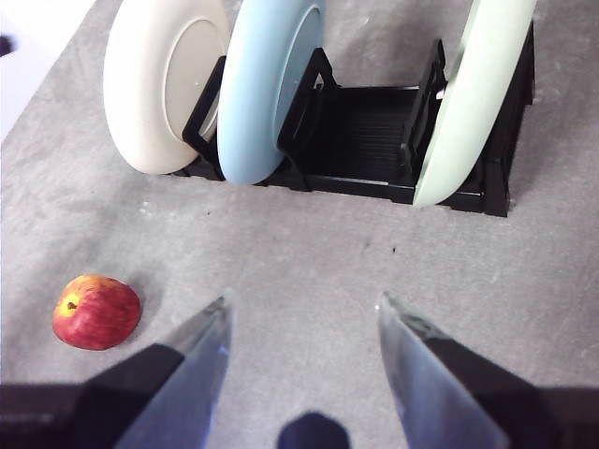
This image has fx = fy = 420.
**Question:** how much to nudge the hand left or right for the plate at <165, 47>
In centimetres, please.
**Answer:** 12.1cm to the left

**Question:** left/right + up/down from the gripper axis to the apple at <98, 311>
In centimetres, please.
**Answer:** 19.1cm to the left and 14.4cm down

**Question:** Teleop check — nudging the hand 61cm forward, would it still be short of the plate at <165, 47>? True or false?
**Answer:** false

